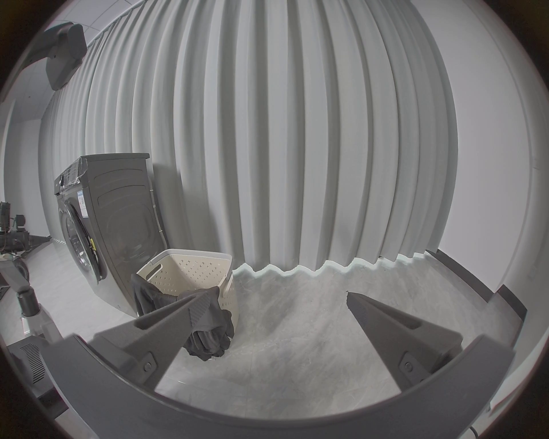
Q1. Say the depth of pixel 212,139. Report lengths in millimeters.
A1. The depth is 730 millimeters.

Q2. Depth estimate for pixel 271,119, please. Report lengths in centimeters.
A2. 72.9 centimeters from the camera.

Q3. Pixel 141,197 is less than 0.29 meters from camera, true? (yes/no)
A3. no

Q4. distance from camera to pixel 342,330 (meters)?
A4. Pixel 342,330 sits about 0.559 meters away.

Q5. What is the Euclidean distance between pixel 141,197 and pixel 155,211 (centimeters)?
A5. approx 12.3 centimeters

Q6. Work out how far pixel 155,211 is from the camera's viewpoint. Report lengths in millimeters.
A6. Pixel 155,211 sits about 718 millimeters away.

